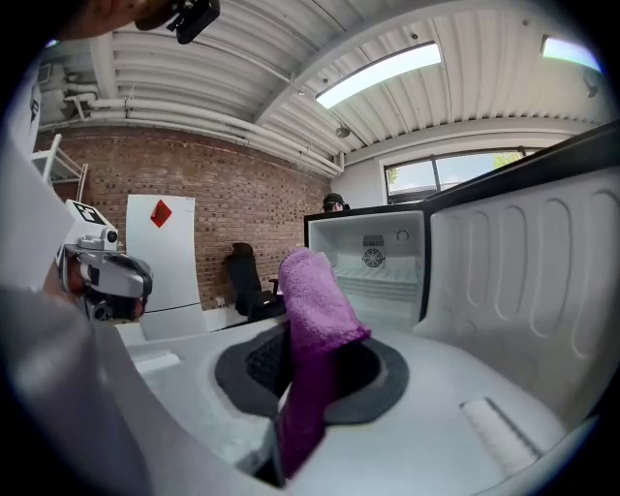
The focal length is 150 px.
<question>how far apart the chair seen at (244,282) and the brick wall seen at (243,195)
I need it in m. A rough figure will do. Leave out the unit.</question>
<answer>1.1</answer>
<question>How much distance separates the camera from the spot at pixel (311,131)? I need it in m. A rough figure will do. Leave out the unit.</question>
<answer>2.0</answer>
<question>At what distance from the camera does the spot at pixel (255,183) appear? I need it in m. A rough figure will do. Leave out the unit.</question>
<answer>1.8</answer>
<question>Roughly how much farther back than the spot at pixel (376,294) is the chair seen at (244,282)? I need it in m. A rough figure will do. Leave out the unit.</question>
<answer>0.9</answer>
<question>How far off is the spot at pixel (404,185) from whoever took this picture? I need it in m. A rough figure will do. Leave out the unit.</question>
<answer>2.4</answer>
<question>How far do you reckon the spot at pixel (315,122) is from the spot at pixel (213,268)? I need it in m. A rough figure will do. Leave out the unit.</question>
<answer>2.4</answer>
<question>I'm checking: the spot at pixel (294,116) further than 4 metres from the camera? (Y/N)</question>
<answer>N</answer>
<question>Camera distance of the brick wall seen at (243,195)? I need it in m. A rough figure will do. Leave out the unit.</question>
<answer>1.7</answer>
